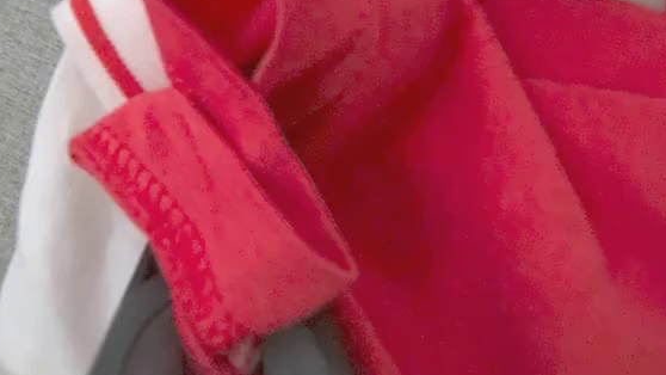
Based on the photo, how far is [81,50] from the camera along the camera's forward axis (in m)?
0.088

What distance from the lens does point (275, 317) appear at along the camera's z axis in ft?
0.237

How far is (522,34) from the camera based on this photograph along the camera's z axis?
121 millimetres

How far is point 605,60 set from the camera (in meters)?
0.120

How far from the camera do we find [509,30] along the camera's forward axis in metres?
0.121

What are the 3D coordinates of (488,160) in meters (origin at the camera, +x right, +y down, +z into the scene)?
(0.029, -0.005, 0.119)

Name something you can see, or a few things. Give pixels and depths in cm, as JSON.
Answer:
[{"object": "garment", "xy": [538, 165], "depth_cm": 11.8}]

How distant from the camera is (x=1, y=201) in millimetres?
151

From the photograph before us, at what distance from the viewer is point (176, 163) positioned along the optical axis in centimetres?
7.8

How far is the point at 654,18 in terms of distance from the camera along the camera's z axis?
116mm

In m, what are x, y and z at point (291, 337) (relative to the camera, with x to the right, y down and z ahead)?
(-0.005, 0.018, 0.074)

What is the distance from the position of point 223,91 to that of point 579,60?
7.4 centimetres
